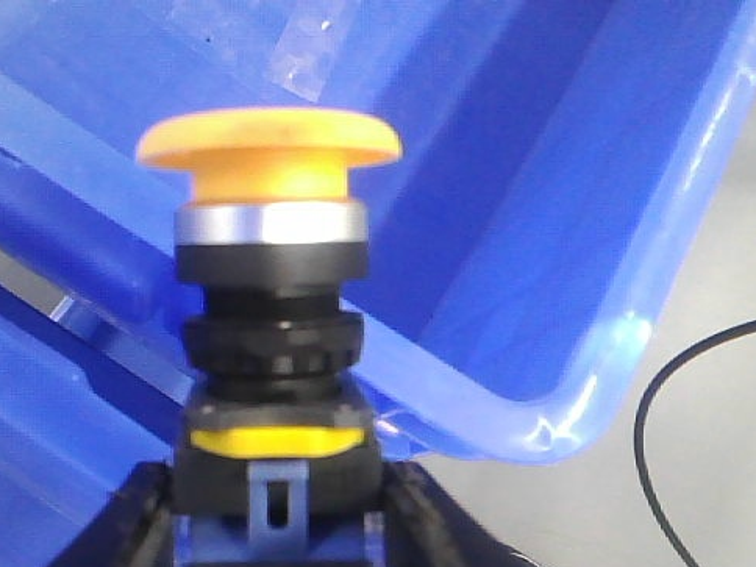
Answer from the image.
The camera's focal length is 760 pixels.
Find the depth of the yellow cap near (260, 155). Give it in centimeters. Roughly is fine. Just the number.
10
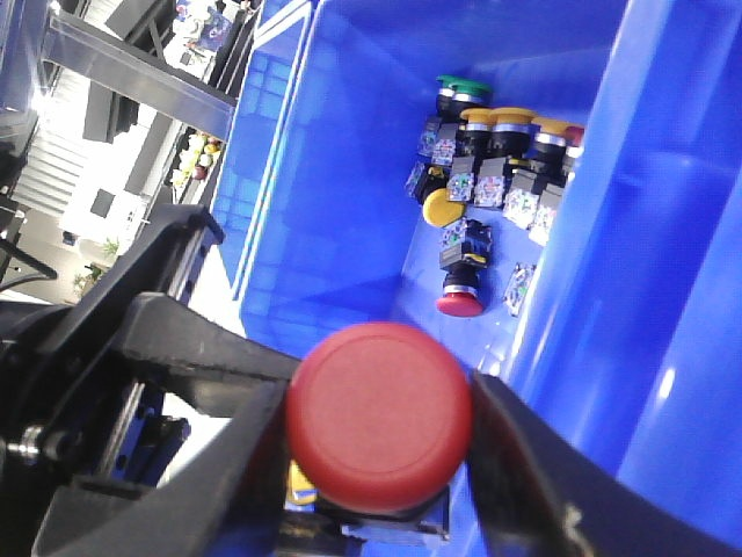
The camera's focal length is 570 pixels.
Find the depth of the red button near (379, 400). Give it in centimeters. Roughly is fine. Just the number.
10
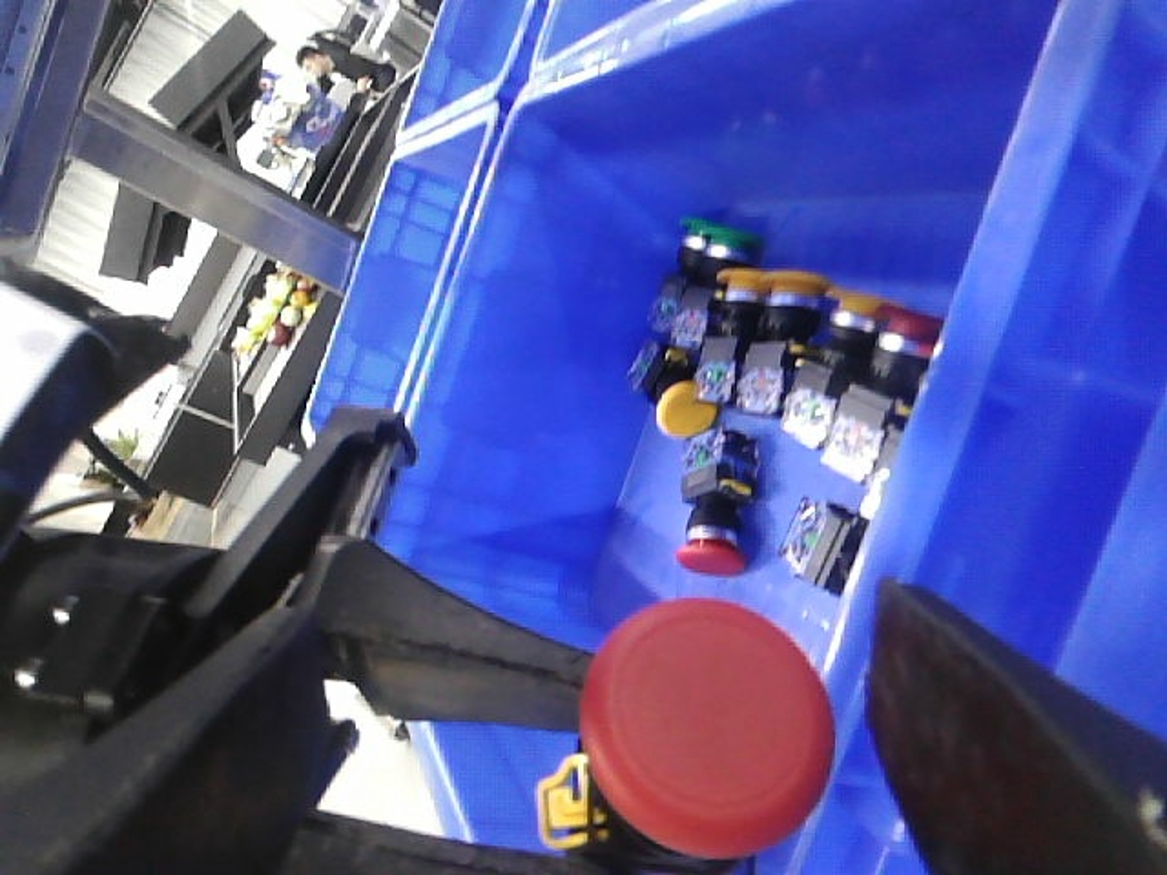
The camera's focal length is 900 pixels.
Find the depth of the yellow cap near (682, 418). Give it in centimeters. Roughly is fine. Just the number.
53
